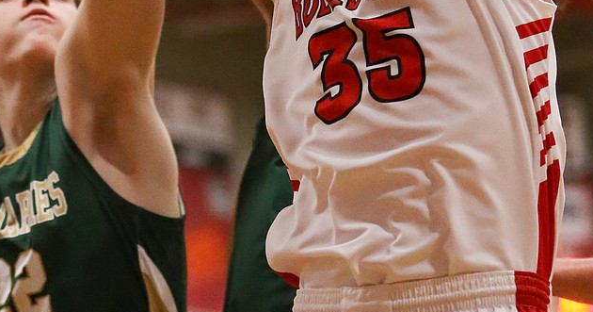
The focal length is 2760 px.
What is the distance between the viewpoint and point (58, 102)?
689cm

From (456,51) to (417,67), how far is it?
0.07m

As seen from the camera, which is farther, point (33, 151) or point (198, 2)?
point (198, 2)

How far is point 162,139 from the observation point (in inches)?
268

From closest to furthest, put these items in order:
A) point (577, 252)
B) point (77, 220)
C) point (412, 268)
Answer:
point (412, 268) → point (77, 220) → point (577, 252)

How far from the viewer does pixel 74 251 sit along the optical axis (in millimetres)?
6503

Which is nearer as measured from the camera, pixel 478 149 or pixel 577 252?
pixel 478 149

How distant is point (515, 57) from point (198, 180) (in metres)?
22.8

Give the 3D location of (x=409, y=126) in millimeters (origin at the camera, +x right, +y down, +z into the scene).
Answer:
(186, -48, 4541)

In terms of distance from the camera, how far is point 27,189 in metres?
6.79

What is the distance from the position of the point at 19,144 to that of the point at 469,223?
3.13 metres

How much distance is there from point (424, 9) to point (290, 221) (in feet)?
1.54

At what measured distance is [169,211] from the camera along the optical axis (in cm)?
676

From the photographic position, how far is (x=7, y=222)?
6800 millimetres

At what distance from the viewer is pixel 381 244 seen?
4527 millimetres

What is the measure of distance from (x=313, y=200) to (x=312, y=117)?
0.15 metres

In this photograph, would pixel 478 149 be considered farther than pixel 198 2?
No

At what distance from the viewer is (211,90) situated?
96.2ft

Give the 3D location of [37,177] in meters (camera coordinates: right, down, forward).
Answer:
(-0.64, 0.05, 6.77)

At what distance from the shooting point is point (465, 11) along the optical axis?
466 centimetres

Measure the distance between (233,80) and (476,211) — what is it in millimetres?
25854

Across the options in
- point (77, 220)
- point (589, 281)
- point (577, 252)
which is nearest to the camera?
point (589, 281)

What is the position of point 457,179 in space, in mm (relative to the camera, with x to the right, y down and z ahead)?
(262, 38, 4486)
